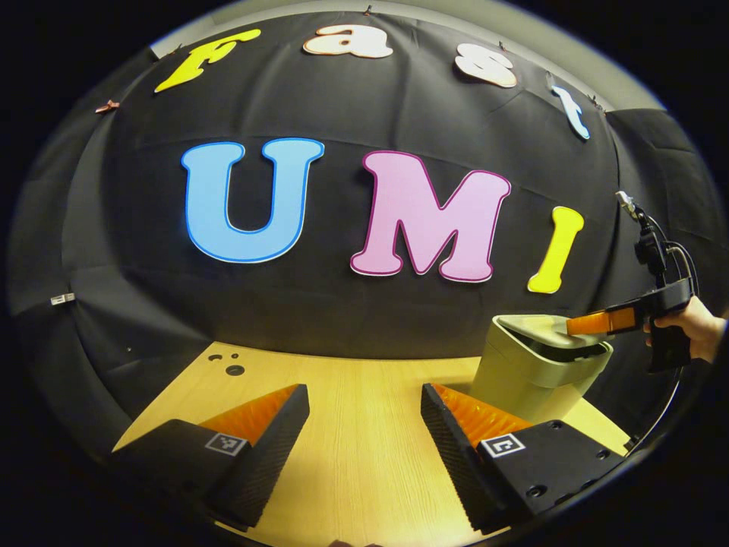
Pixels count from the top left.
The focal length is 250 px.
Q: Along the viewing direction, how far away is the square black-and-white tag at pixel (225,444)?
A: ~5.7 centimetres.
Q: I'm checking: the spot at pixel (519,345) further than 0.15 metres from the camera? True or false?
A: True.
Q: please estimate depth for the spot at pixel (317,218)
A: ~49.1 centimetres.
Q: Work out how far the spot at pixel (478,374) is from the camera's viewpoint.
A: ~42.3 centimetres.
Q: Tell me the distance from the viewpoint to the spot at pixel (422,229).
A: ~51.9 centimetres.
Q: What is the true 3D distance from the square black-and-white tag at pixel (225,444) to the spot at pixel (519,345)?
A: ~38.0 centimetres.
